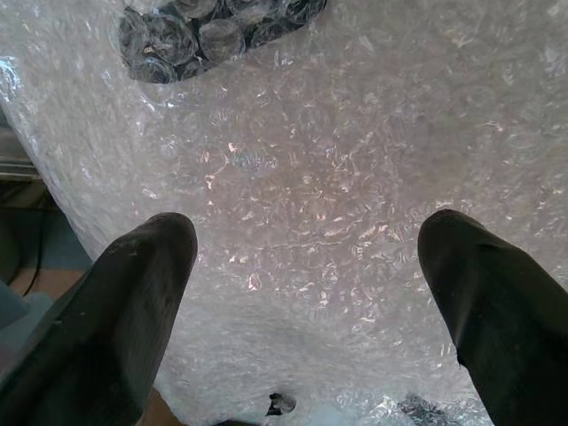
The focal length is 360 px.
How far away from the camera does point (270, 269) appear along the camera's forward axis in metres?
0.150

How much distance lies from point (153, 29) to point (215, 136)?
0.117 ft

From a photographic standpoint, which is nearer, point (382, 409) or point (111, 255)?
point (111, 255)

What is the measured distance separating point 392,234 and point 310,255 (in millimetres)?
33

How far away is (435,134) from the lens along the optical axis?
0.111 metres

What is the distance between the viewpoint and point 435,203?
0.403ft

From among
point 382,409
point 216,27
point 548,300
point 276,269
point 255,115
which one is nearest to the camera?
point 548,300

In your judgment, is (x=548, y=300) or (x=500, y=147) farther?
(x=500, y=147)

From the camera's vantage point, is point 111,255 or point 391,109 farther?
point 391,109

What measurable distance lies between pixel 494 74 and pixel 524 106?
0.013 meters

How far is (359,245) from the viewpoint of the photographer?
0.137m

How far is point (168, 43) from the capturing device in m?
0.096

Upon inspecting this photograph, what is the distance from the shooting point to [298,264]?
146 mm

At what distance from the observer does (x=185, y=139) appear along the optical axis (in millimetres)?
121

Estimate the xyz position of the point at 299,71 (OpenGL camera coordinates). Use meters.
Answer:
(0.004, 0.040, -0.103)

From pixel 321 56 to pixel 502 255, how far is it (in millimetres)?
68

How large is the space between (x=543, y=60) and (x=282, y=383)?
0.678 ft

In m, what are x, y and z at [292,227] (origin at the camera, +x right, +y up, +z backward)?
(0.002, -0.006, -0.136)

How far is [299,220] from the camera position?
0.133 metres

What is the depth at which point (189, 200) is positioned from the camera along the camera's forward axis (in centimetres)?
13.4

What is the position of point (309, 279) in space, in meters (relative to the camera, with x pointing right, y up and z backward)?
(0.009, -0.028, -0.150)

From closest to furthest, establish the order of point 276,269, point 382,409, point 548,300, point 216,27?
point 548,300 → point 216,27 → point 276,269 → point 382,409
